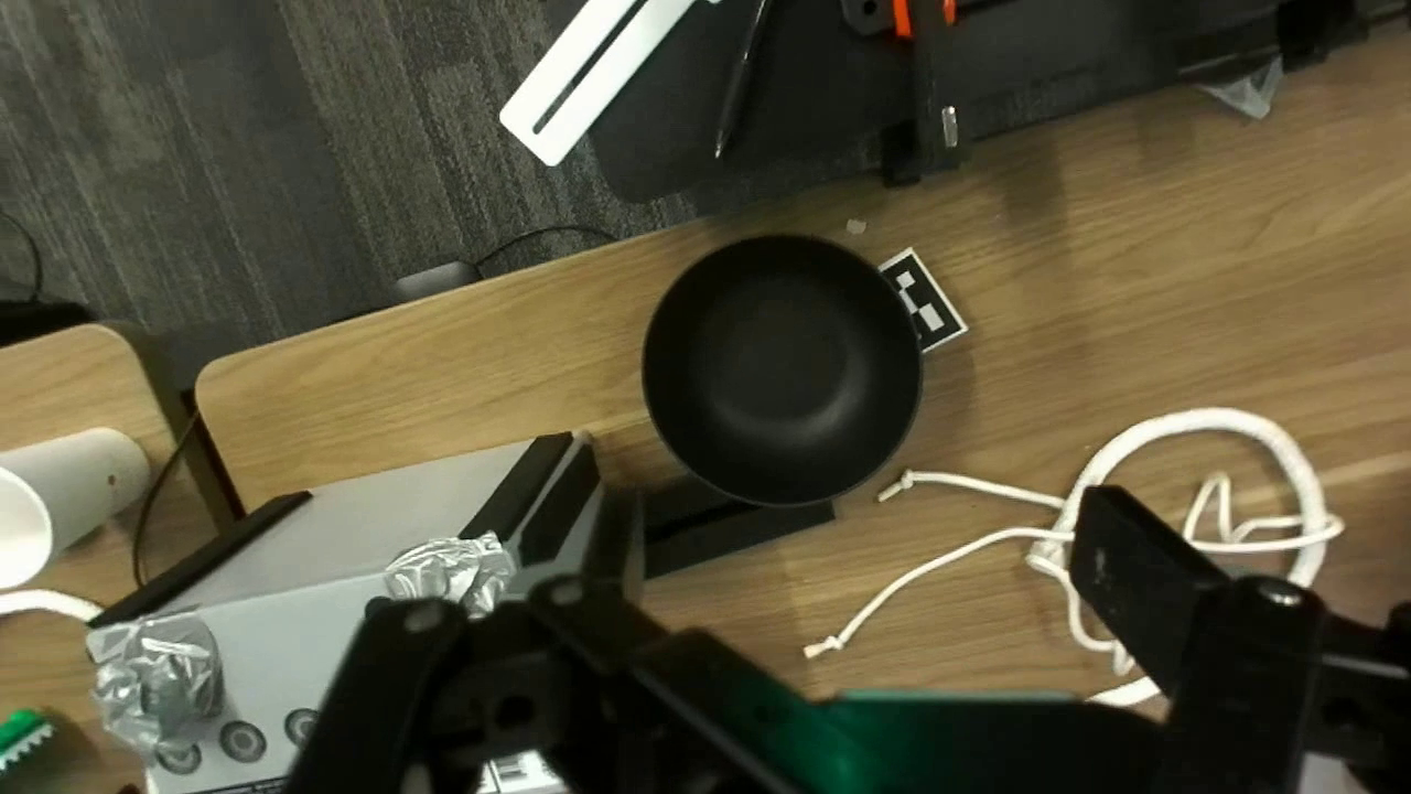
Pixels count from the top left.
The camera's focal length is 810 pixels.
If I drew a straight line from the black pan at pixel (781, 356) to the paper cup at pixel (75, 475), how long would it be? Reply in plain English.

They're about 490 mm apart.

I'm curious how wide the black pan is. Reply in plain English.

Close to 173 mm.

